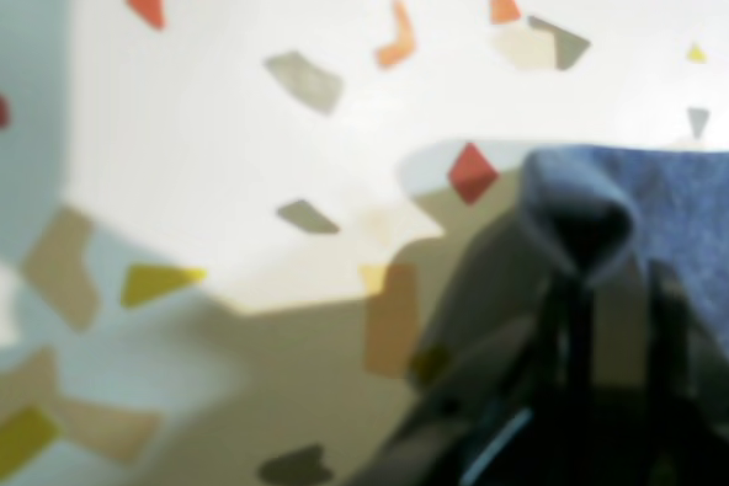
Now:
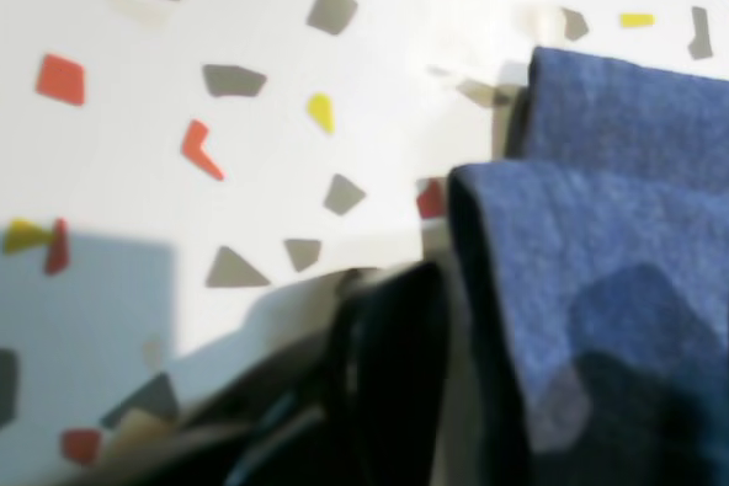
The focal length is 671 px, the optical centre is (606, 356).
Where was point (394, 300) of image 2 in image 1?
on the gripper
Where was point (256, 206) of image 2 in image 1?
out of view
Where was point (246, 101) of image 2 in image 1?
out of view
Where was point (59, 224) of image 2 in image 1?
out of view
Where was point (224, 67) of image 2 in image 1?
out of view
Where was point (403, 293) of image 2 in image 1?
on the gripper
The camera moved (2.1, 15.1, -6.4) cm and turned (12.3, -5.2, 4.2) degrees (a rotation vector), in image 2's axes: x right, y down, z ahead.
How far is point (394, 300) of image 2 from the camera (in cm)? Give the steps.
Match in image 1: it moves with the camera, so can't triangulate
Depth by eye ≈ 9.2 cm
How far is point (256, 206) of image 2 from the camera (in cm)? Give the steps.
Match in image 1: out of view, so can't triangulate
Depth by eye ≈ 12.6 cm
